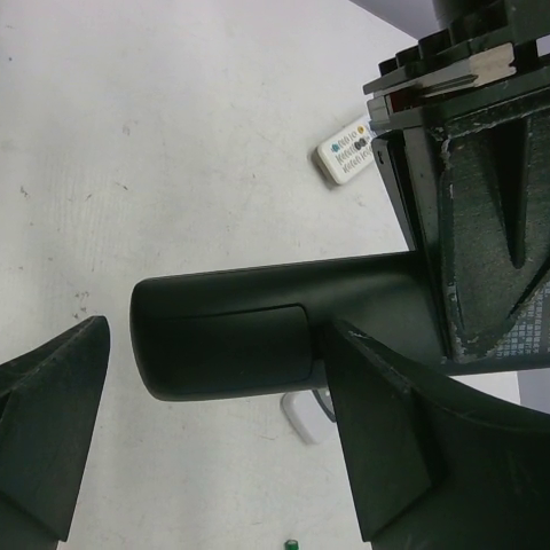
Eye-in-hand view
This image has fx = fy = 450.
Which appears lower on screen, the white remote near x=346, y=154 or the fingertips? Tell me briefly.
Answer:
In the image, the fingertips appear lower than the white remote near x=346, y=154.
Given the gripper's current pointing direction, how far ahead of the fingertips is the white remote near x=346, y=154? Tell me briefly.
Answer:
0.33 metres ahead.
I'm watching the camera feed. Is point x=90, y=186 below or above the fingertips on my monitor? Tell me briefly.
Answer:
In the image, point x=90, y=186 is above the fingertips.
